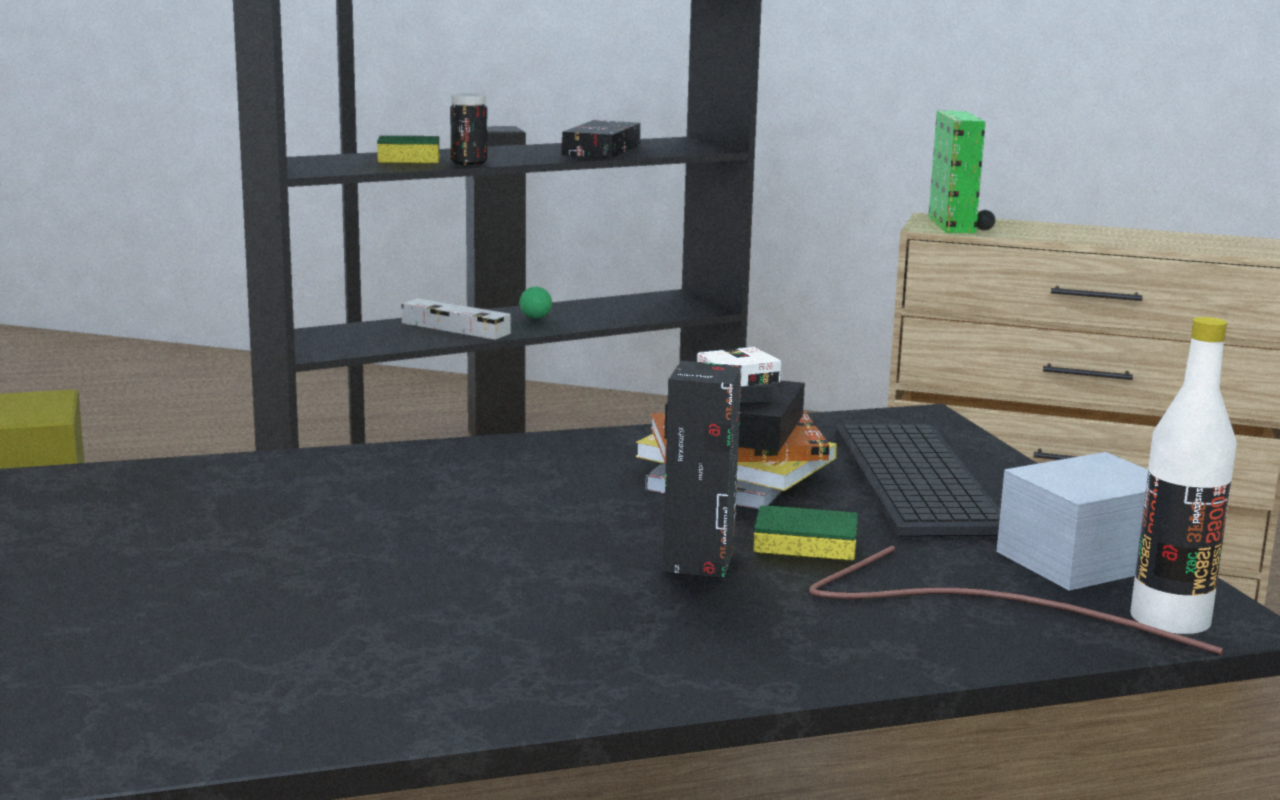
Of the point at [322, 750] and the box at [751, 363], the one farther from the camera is the box at [751, 363].
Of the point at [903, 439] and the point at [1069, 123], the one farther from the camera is the point at [1069, 123].
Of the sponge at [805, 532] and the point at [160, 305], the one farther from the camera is the point at [160, 305].
